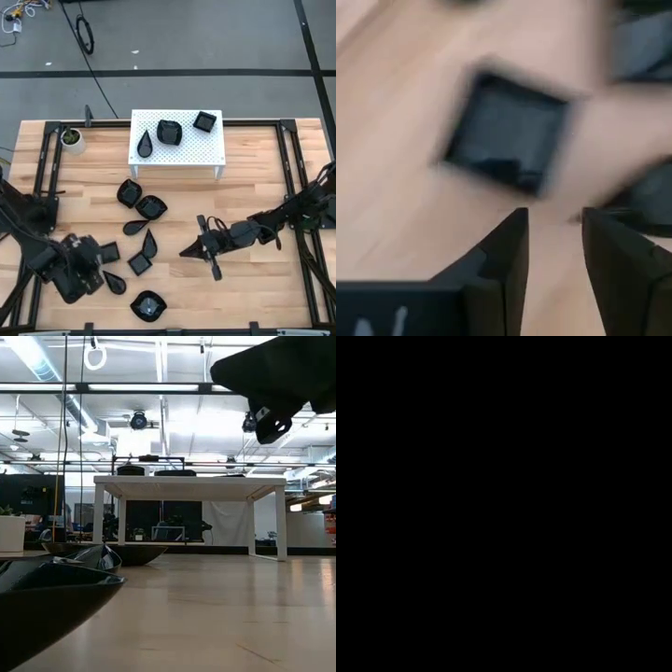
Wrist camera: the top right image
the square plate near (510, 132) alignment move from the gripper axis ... Left 2.2 centimetres, up 1.6 centimetres.
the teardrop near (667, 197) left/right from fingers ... Right 7.3 centimetres.
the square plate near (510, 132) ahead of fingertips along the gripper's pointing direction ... 7.8 centimetres.
